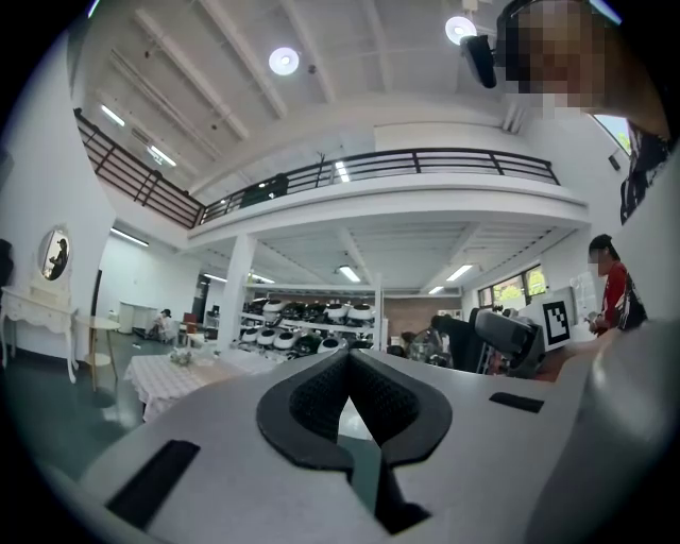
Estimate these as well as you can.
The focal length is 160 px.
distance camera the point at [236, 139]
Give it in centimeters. Close to 379.7 cm.
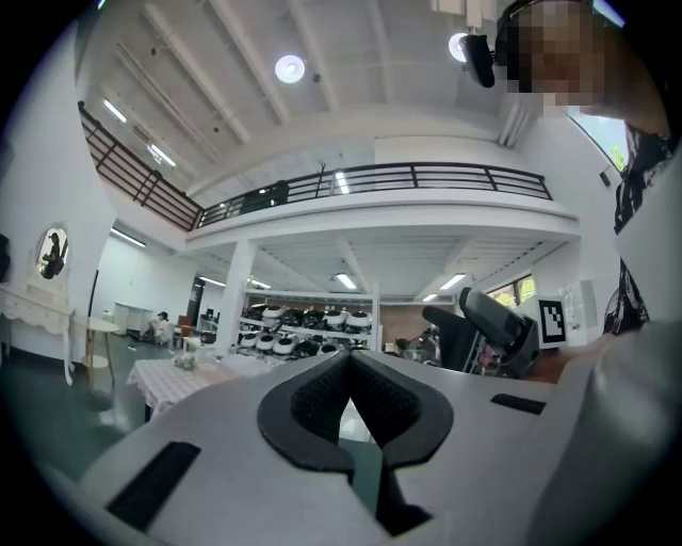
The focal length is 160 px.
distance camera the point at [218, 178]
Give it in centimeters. Close to 390.4 cm.
